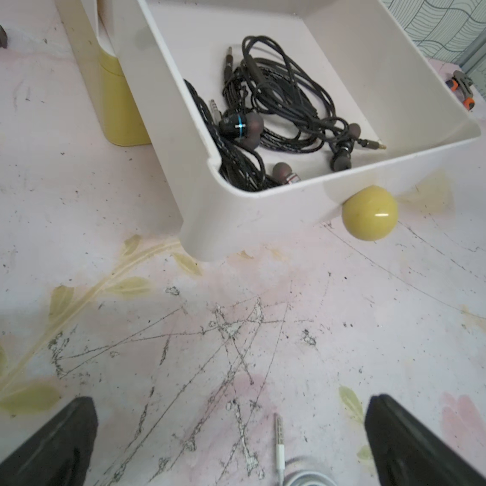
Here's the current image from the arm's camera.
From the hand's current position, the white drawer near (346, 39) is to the right.
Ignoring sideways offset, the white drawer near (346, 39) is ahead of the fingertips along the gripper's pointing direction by 9.0 inches.
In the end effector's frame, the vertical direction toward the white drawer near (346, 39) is up.
